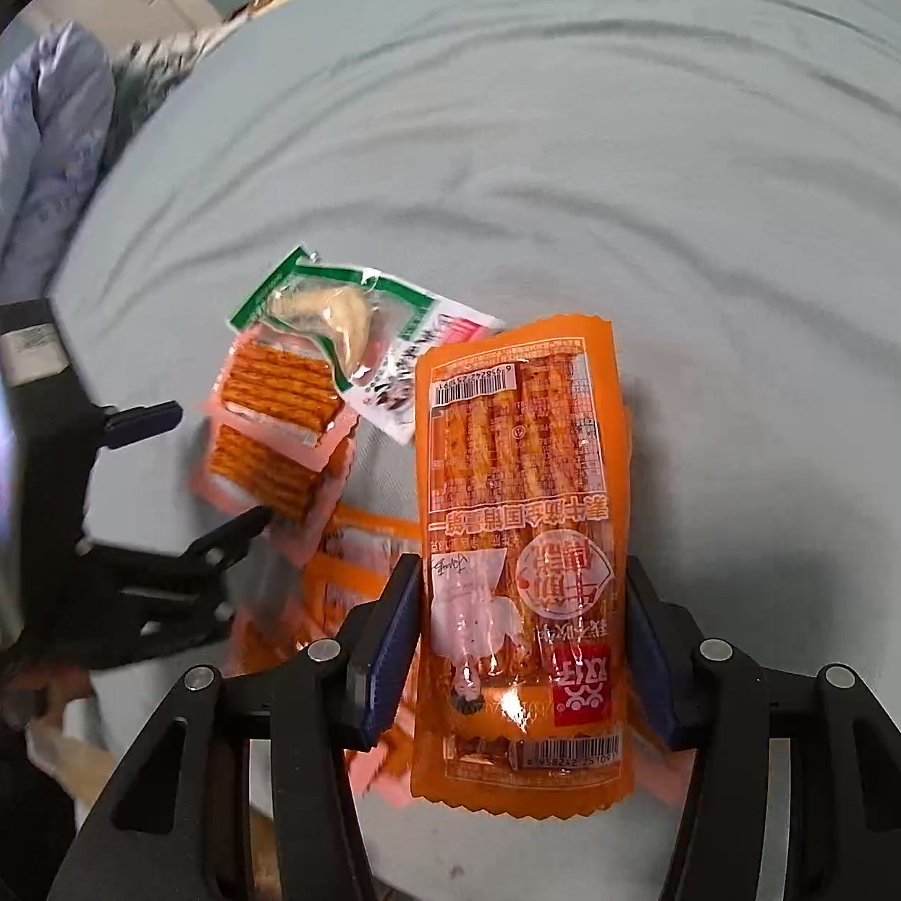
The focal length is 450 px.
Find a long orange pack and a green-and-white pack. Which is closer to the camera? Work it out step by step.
Long orange pack: at (520, 422), depth ≈ 10.9 cm
Green-and-white pack: at (360, 333), depth ≈ 16.6 cm
Depths: 10.9 < 16.6
Closer to the camera: long orange pack
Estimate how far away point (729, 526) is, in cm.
14.7
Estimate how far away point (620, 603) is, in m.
0.096
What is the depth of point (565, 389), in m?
0.109
